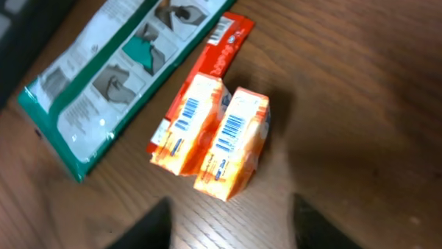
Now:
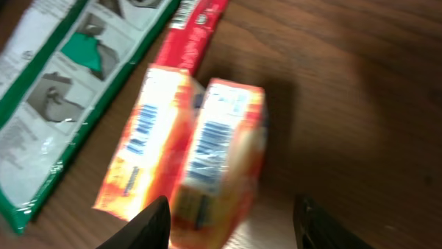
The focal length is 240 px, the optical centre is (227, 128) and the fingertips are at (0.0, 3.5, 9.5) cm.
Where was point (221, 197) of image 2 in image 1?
[234, 162]
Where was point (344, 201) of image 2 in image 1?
[316, 181]
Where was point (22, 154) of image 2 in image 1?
[87, 123]
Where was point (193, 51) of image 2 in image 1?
[222, 62]
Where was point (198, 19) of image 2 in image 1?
[229, 39]
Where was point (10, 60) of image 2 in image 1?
[81, 51]
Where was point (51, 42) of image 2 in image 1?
[114, 41]
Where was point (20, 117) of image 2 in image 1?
[87, 95]
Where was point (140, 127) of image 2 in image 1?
[185, 113]
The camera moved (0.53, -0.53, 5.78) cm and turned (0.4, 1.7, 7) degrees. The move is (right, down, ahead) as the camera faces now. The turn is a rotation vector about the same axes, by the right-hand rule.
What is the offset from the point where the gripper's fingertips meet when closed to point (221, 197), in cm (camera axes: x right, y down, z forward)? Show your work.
In image 1: (234, 162)
Lens distortion: small
With the camera's turn undone = (234, 162) rotated by (-0.4, -1.7, -7) degrees = (231, 163)
Shift in y = 163 - 197 = -34 px
Pixels from centre = 163 - 128 = 35 px
Depth = (focal length * move down - pixels from centre * move ahead) / shift = (240 * (-0.53) - 35 * 5.78) / (-34) = (-127.2 - 202.3) / (-34) = -329.5 / (-34) = 9.7 cm
Right of the camera = (x - centre x) * depth / focal length = (221 - 227) * 9.7 / 240 = -0.2 cm
Down from the camera = (y - centre y) * depth / focal length = (197 - 128) * 9.7 / 240 = 2.8 cm
From the fingertips = (right, down, depth) - fingertips = (-0.2, 2.8, 9.7) - (0.0, 3.5, 9.5) = (-0.2, -0.7, 0.2) cm
Between the fingers? yes
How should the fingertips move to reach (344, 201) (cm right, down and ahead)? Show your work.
In image 1: (316, 181)
Lens distortion: small
With the camera's turn undone = (316, 181) rotated by (-0.4, -1.7, -7) degrees = (314, 171)
Shift in x = 314 - 344 = -30 px
Pixels from centre = 314 - 227 = 87 px
Depth = (focal length * move right - pixels from centre * move ahead) / shift = (240 * 0.53 - 87 * 5.78) / (-30) = (127.2 - 502.86) / (-30) = -375.66 / (-30) = 12.5 cm
Right of the camera = (x - centre x) * depth / focal length = (344 - 227) * 12.5 / 240 = 6.1 cm
Down from the camera = (y - centre y) * depth / focal length = (201 - 128) * 12.5 / 240 = 3.8 cm
From the fingertips = (right, down, depth) - fingertips = (6.1, 3.8, 12.5) - (0.0, 3.5, 9.5) = (6.1, 0.3, 3.0) cm
Between the fingers? no
